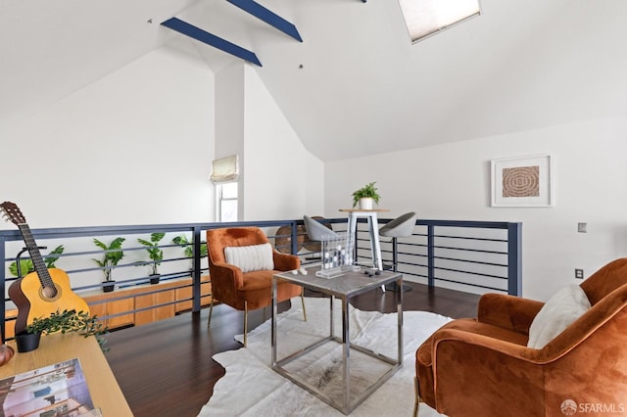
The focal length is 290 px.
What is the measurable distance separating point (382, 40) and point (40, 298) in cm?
397

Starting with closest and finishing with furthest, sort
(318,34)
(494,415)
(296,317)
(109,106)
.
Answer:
(494,415), (296,317), (318,34), (109,106)

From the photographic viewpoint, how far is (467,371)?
3.67ft

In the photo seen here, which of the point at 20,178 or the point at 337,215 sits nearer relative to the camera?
the point at 20,178

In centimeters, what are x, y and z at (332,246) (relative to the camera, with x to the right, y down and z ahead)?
(14, 28, 220)

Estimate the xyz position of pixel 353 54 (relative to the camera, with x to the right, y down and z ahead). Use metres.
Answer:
(0.51, -1.98, 3.77)

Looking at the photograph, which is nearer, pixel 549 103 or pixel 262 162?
pixel 549 103

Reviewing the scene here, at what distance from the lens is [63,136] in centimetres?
421

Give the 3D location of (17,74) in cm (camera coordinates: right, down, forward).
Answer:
(-272, -123, 270)

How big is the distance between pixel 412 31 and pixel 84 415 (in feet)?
13.1

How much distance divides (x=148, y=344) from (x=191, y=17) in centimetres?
418

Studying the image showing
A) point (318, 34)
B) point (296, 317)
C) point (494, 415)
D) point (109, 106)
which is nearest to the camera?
point (494, 415)

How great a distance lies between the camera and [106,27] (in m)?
2.87

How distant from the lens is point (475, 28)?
296 cm

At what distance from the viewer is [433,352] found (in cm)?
121

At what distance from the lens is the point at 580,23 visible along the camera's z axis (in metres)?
2.62

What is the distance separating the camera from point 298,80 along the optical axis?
457 cm

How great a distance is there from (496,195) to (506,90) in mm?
1248

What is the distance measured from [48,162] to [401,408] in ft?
17.0

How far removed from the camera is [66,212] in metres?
4.23

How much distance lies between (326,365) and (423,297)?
196cm

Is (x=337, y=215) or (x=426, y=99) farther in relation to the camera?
(x=337, y=215)

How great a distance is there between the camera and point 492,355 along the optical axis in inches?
41.9
